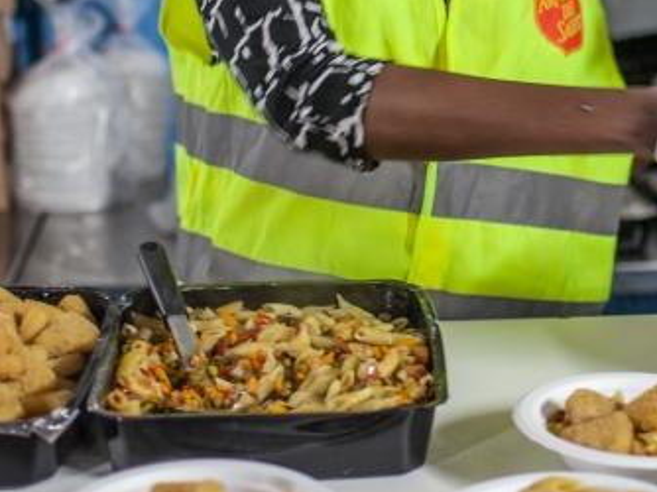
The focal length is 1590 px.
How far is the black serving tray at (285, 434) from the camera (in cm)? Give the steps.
Edges: (94, 380), (448, 380)
Physical size: about 33.8 cm
Apparent size = 448 - 94 = 354 px
Depth = focal length * physical size / apparent size = 1590 * 33.8 / 354 = 151.8 cm
